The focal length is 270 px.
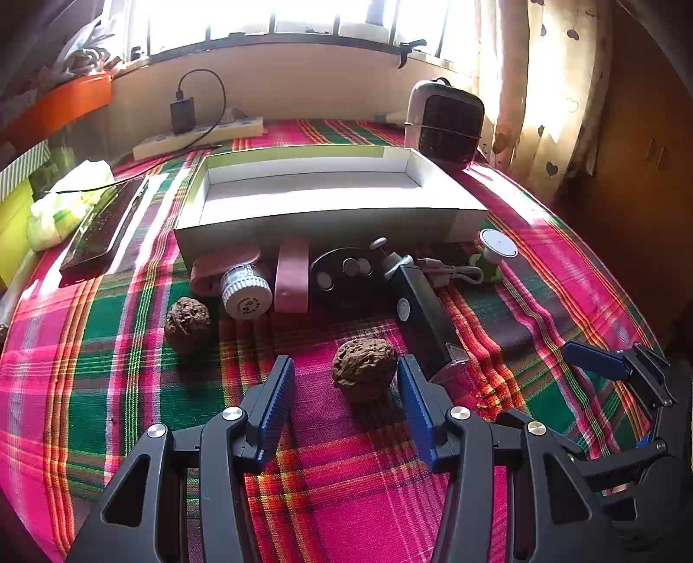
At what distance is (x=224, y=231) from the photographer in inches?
5.76

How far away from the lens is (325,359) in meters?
0.134

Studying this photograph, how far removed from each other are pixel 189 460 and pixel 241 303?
8.7cm

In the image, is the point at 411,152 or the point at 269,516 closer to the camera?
the point at 269,516

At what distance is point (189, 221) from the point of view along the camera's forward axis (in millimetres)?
169

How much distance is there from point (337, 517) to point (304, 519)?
0.54 inches

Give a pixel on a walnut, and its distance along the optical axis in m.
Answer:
(364, 368), 0.105 m

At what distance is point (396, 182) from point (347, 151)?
0.067 metres

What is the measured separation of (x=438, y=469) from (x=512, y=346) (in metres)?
0.123

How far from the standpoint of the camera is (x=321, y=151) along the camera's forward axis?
26.2cm

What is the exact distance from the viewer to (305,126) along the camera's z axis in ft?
1.505

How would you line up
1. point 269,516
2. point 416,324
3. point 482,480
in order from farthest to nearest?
point 416,324 > point 269,516 > point 482,480

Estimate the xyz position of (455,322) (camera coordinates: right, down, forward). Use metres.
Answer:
(0.069, 0.018, 0.159)

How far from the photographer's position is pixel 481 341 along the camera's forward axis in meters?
0.151

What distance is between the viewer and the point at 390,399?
0.401 feet

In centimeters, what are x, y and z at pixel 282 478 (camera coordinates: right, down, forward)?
(-2.7, 7.8, 9.1)

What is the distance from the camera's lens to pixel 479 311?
16.8 centimetres

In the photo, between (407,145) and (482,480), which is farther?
(407,145)
